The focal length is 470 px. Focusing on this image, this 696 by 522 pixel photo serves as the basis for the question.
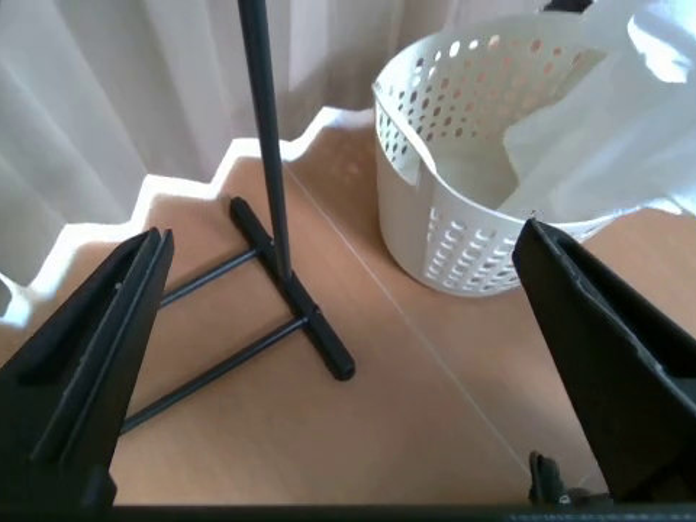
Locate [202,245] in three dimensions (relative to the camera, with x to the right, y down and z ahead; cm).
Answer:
(-28.7, -3.1, 91.3)

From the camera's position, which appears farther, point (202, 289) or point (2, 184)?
point (202, 289)

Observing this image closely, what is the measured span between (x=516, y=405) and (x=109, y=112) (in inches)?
32.21

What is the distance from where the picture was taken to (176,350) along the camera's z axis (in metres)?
0.819

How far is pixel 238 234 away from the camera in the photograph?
0.929m

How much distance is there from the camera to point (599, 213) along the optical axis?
1.950 ft

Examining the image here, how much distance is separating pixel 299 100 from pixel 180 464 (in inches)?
27.63

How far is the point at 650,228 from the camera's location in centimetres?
100.0

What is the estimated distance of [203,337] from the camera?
0.833 metres

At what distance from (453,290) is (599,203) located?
31.4cm

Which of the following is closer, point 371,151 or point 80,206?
point 80,206

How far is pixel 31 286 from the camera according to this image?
0.844 m

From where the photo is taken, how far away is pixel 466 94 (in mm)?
888

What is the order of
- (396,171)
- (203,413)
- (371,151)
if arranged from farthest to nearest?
(371,151) > (203,413) > (396,171)

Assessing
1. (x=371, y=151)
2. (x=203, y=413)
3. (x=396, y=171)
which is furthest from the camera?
(x=371, y=151)

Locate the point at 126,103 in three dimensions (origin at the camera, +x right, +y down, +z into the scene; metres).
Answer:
(-0.352, -0.251, 0.729)

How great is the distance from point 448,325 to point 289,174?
445 mm

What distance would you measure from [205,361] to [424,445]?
390 millimetres

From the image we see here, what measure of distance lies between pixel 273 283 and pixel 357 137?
39.2 centimetres

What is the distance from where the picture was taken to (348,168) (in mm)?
1021

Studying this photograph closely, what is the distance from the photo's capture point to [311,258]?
0.918 metres

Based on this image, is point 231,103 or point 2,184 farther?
point 231,103

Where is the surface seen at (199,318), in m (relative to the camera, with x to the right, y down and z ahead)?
(-0.272, 0.102, 0.848)
